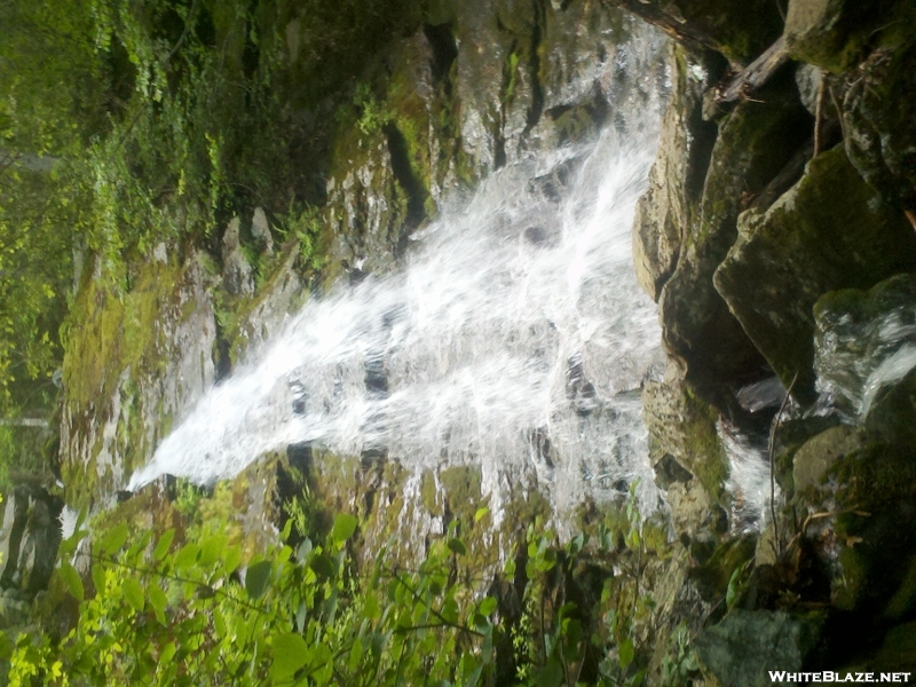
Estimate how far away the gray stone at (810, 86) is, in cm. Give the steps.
Edges: (817, 67), (808, 111)
True span ≈ 16.2 cm
Span in the image = √((817 - 808)² + (111 - 67)²) = 45 px
Focal length ≈ 720 px
Distance from the camera = focal length × true span / span in the image = 720 × 16.2 / 45 = 259.2 cm
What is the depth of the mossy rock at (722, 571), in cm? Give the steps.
Edges: (696, 588), (756, 538)
True span ≈ 29.7 cm
Span in the image = √((756 - 696)² + (588 - 538)²) = 78 px
Distance from the camera = focal length × true span / span in the image = 720 × 29.7 / 78 = 274.2 cm
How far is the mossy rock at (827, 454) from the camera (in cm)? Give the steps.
Edges: (794, 491), (861, 430)
True span ≈ 29.4 cm
Span in the image = √((861 - 794)² + (491 - 430)²) = 91 px
Distance from the camera = focal length × true span / span in the image = 720 × 29.4 / 91 = 232.6 cm
